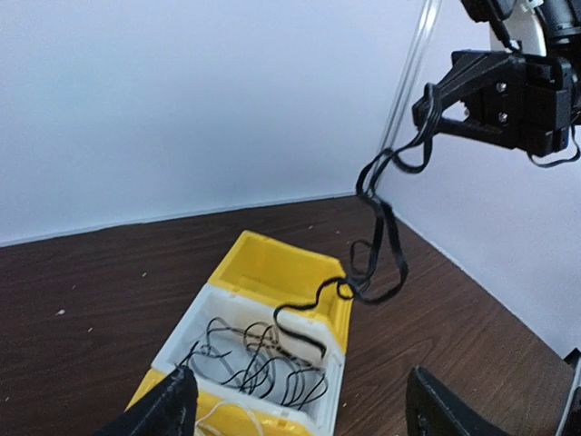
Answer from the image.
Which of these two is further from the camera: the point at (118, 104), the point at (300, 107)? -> point at (300, 107)
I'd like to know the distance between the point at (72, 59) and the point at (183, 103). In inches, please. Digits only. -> 8.2
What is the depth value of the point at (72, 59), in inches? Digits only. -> 12.6
